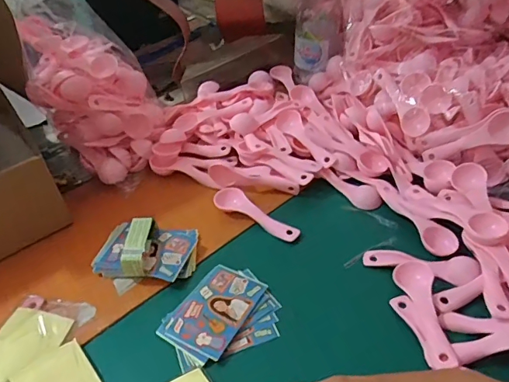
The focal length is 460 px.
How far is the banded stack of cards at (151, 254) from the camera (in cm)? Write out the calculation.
Edges: (93, 259), (196, 269)
Actual size across the view ~ 11.1 cm
Apparent size = sqrt((196 - 93)**2 + (269 - 259)**2) = 103 px
Depth = focal length * actual size / apparent size = 460 * 11.1 / 103 = 49.6 cm
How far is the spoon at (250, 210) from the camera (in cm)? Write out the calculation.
Edges: (216, 193), (300, 235)
Actual size across the view ~ 11.0 cm
Apparent size = sqrt((300 - 216)**2 + (235 - 193)**2) = 94 px
Depth = focal length * actual size / apparent size = 460 * 11.0 / 94 = 53.8 cm
